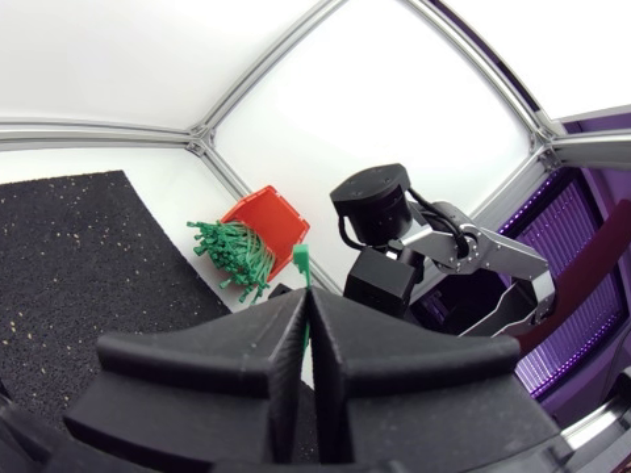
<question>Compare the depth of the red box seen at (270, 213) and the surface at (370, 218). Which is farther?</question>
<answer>The more distant is the red box seen at (270, 213).</answer>
